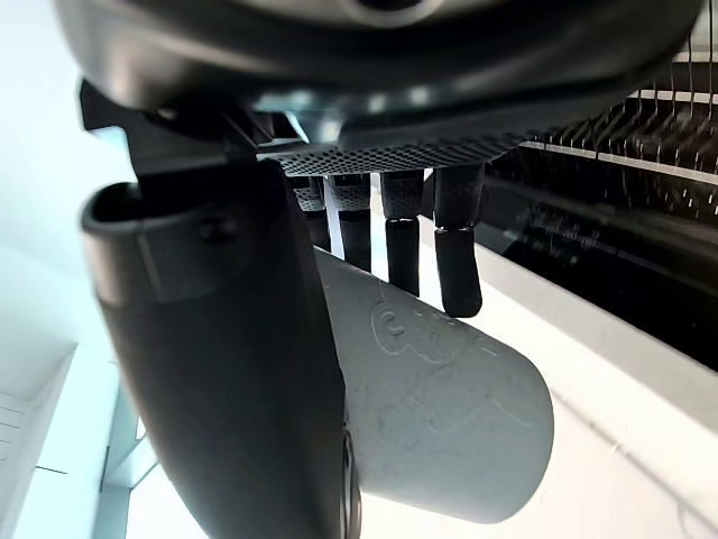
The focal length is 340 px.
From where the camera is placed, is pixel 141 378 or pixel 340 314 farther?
pixel 340 314

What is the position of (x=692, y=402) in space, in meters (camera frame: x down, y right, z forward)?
(0.106, 0.268, 0.277)

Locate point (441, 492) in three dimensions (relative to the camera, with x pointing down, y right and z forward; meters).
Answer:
(0.065, 0.022, 0.101)

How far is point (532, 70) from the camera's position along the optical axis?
47 mm

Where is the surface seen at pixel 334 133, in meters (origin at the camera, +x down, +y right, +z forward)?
(-0.026, -0.006, 0.062)

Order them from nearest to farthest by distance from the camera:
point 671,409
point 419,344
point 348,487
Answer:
1. point 348,487
2. point 419,344
3. point 671,409

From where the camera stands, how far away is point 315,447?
6.6cm

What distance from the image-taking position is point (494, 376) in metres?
0.110

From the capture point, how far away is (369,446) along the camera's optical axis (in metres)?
0.091

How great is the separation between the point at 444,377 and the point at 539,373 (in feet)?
0.146

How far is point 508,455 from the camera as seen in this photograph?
0.105 metres

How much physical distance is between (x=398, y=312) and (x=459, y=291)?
4.6cm

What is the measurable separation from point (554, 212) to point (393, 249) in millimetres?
447

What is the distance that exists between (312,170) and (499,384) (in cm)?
8.8

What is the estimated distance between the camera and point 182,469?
0.185ft

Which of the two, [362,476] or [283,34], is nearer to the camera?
[283,34]

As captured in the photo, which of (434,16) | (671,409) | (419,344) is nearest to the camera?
(434,16)

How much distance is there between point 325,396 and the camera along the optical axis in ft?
0.227

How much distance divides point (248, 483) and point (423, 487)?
0.198 ft

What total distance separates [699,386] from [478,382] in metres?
0.302

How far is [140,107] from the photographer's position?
49mm

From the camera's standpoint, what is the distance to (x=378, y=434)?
91 mm

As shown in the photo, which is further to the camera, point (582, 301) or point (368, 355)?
point (582, 301)
